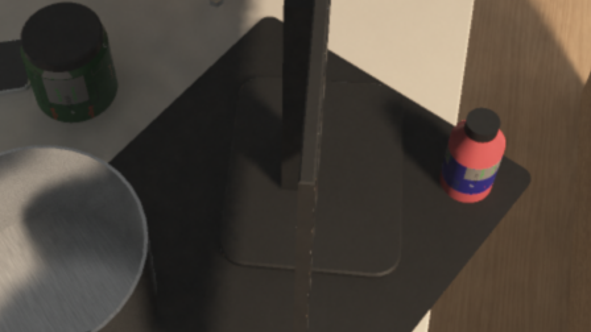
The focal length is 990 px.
distance camera the jar at (69, 62)
About 0.942m
Tell me which of the spot at pixel (186, 15) and the bottle at (472, 156) sits nearer to the lens.
The bottle at (472, 156)
Range to the spot at pixel (58, 98)?
About 0.982m
From where this photo was taken, how far away is the spot at pixel (61, 67)?
About 0.945m
dist the jar at (69, 62) to the bottle at (472, 156)?
About 0.389m
please estimate depth for the spot at pixel (231, 170)
About 0.984m
Which is at a greater distance from the camera, the spot at pixel (119, 189) or the spot at pixel (441, 50)?
The spot at pixel (441, 50)
